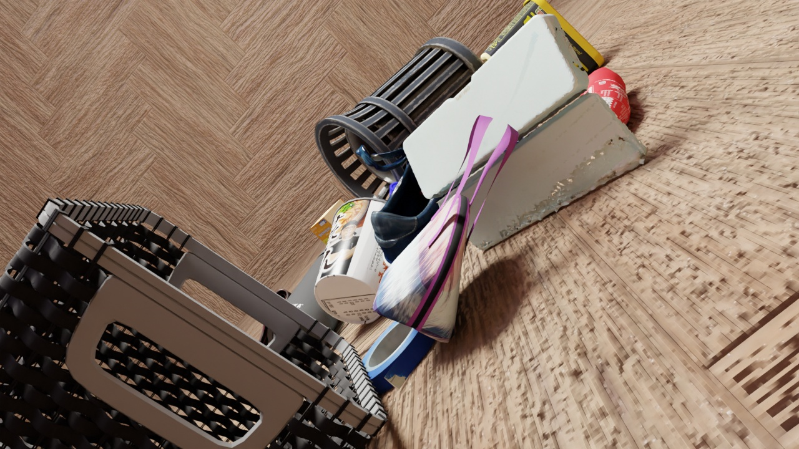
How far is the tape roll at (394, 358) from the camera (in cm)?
51.2
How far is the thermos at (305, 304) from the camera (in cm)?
88.6
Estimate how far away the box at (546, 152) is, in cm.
48.2
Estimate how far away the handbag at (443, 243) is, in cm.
45.3
